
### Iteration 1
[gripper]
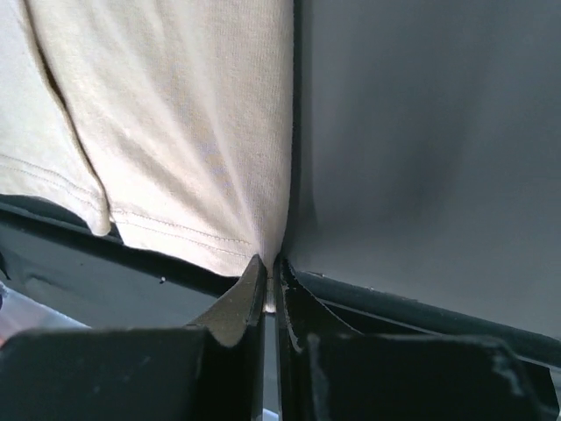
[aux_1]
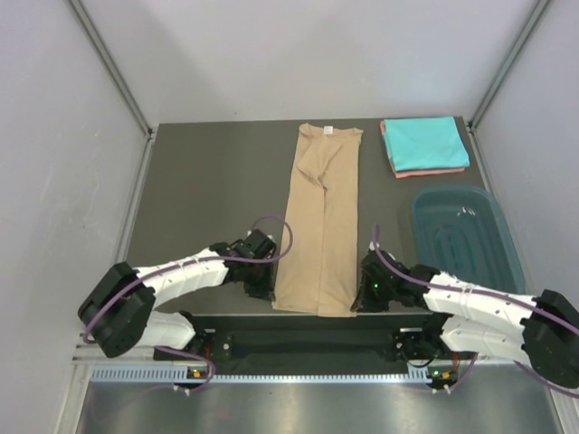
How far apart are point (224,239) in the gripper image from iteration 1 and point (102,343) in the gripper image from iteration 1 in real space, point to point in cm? 11.7 centimeters
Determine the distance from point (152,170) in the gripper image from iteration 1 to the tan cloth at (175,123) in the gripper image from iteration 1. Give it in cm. 3.0 centimeters

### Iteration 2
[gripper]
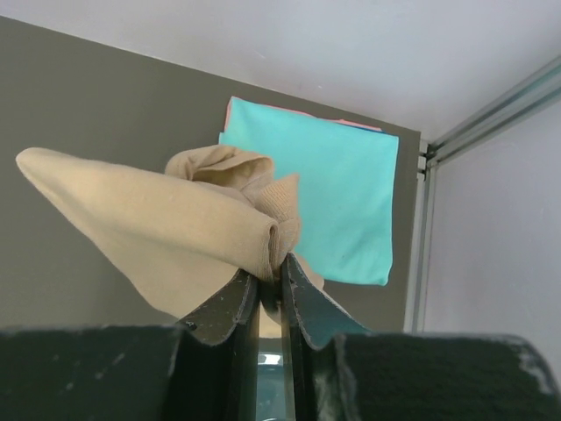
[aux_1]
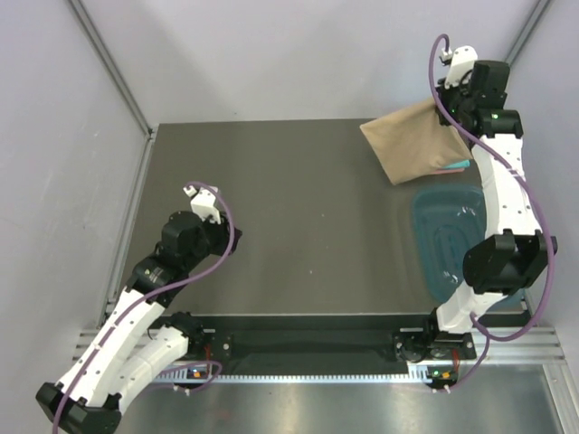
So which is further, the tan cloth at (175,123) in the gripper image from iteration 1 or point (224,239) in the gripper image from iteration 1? point (224,239) in the gripper image from iteration 1
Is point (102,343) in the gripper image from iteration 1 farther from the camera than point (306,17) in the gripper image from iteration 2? no
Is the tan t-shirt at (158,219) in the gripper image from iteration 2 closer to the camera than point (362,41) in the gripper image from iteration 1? no
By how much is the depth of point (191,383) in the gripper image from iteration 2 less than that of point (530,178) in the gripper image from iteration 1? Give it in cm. 5.1 centimeters
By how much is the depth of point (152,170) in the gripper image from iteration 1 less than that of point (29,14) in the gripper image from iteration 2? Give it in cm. 31.3 centimeters
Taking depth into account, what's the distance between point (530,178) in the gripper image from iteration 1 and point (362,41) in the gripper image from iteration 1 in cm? 5.6 centimeters
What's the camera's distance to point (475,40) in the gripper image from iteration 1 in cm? 7.5 centimeters
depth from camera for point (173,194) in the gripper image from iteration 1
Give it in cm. 14.8 centimeters
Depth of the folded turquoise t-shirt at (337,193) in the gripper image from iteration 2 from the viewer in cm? 43.9 centimeters
